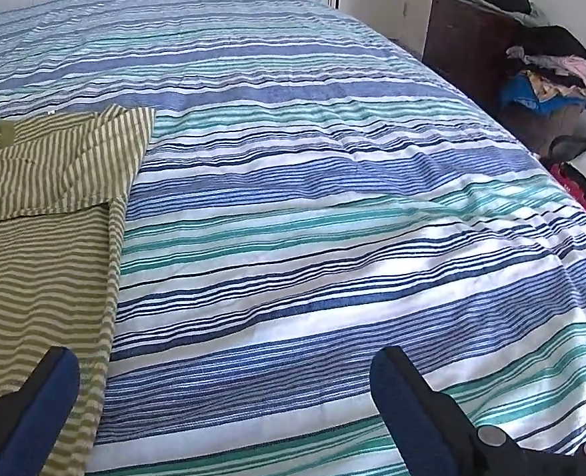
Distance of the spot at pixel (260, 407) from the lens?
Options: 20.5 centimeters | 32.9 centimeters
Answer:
20.5 centimeters
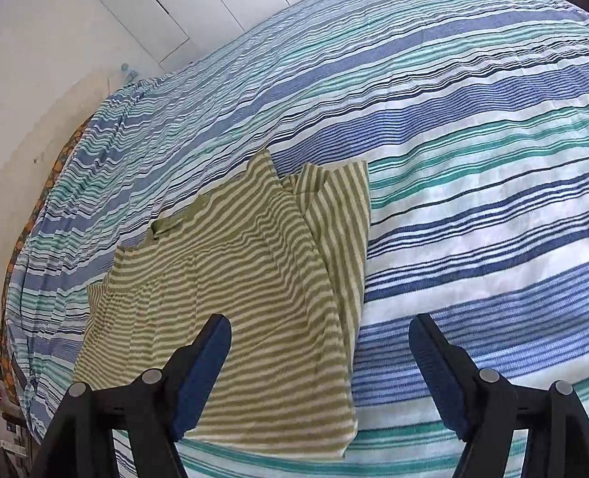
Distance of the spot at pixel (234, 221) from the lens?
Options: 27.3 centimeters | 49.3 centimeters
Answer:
27.3 centimeters
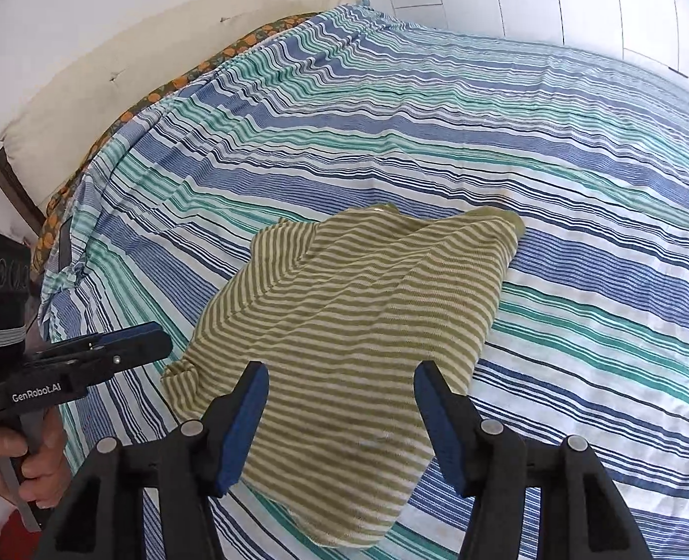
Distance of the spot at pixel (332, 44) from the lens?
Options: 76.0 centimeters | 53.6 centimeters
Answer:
76.0 centimeters
